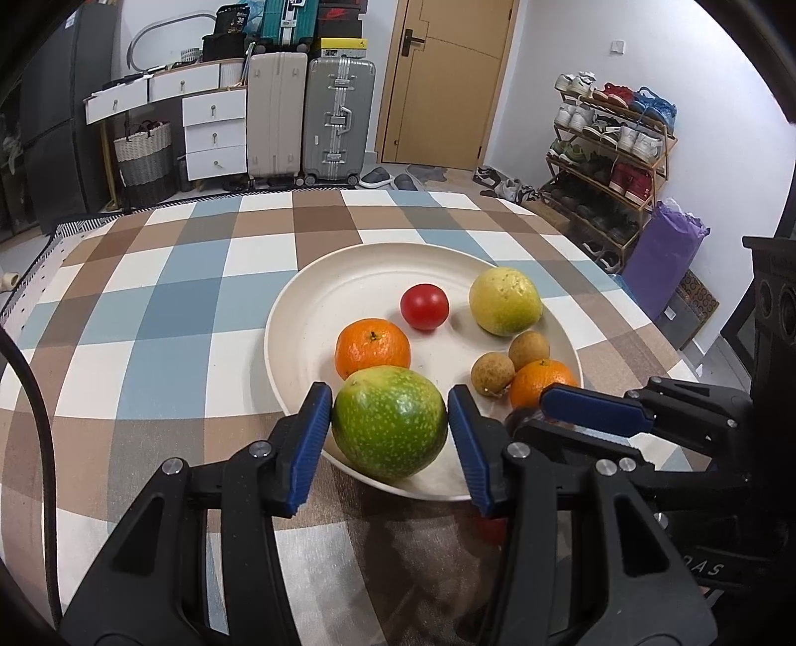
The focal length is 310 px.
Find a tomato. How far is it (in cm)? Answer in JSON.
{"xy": [424, 303], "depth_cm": 19.5}
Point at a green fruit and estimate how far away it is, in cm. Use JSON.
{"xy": [388, 413], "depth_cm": 10.7}
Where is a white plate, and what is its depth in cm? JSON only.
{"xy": [363, 281], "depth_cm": 23.4}
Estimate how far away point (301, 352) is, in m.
0.18
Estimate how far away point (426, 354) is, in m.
0.20
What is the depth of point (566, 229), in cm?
148.0
